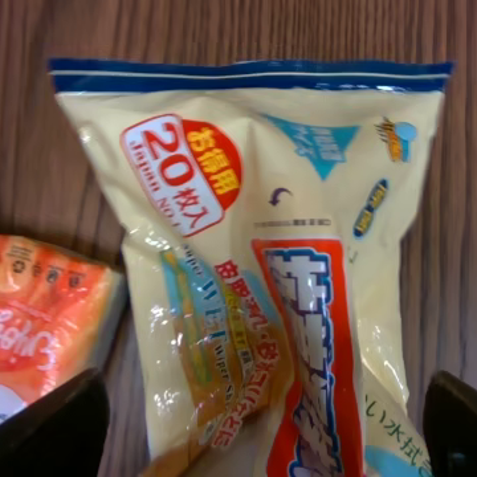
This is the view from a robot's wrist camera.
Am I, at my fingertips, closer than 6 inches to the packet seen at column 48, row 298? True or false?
true
